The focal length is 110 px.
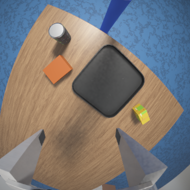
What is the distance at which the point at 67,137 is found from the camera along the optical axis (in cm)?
53.6

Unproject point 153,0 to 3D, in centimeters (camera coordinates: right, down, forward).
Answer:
(79.9, -119.1, 84.9)

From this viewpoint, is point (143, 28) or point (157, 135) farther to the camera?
point (143, 28)

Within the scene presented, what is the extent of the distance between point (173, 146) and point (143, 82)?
6.921 feet

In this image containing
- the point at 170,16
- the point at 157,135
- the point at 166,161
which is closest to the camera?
the point at 157,135

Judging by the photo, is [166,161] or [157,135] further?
[166,161]

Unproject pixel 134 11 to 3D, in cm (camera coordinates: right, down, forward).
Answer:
(48.2, -93.9, 90.7)

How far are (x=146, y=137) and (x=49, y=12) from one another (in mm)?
846

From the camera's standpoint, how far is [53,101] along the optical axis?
47.0 cm

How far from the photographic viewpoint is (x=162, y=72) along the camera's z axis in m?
1.142

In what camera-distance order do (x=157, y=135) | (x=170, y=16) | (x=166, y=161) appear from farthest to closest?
(x=166, y=161) > (x=170, y=16) > (x=157, y=135)

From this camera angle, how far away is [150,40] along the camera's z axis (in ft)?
3.346

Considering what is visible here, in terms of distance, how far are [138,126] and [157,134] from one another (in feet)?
0.626

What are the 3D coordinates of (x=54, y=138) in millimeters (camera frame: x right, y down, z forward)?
(-222, 248, 536)

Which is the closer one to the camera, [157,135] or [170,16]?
[157,135]

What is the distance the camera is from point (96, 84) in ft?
1.496

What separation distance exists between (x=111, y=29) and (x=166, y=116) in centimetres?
94.6

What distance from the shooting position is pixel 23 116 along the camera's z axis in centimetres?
48.5

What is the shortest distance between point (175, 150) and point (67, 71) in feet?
8.713

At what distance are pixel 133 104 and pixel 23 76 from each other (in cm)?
54.7

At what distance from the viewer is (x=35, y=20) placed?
2.814 feet

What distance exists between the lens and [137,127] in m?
0.546

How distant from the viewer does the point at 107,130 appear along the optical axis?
0.536 m
